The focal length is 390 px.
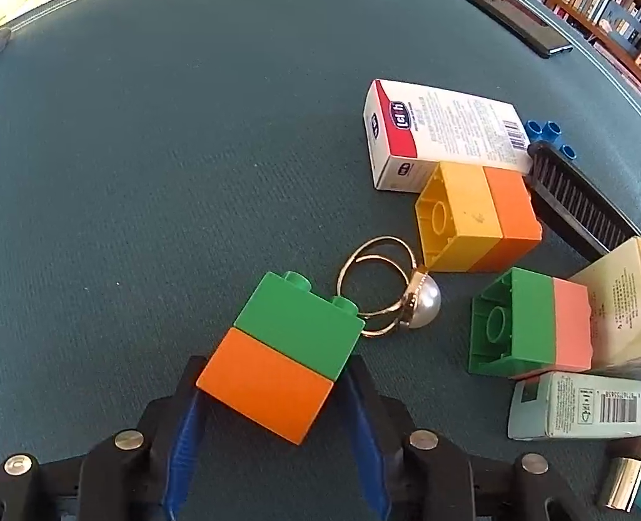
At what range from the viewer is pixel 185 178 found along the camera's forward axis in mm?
157

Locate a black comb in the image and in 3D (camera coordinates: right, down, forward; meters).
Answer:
(576, 204), at (0.119, -0.026, 0.148)

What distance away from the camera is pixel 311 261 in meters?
0.15

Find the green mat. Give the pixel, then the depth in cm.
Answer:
(90,226), 14.1 cm

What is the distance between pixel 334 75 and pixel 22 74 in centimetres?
20.9

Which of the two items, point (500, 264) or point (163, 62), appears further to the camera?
point (163, 62)

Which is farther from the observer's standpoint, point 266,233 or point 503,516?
point 266,233

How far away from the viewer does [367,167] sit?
0.564 feet

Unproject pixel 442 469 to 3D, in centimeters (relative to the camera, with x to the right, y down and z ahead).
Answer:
(2.7, 4.3, 6.9)

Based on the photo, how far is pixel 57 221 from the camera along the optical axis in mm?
140

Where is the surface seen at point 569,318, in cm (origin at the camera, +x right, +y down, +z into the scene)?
(9.2, 2.0, 11.9)

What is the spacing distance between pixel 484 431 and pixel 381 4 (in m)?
0.29

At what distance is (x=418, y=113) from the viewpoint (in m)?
0.16

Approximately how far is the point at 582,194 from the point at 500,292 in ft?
0.24

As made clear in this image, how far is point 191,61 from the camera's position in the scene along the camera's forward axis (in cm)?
19.2

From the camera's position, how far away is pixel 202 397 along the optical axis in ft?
0.32

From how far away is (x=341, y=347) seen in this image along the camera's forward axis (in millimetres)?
104

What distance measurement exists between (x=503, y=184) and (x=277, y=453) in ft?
0.43

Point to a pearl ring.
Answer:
(394, 292)

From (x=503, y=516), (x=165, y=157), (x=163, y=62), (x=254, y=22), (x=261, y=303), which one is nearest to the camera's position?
(x=503, y=516)
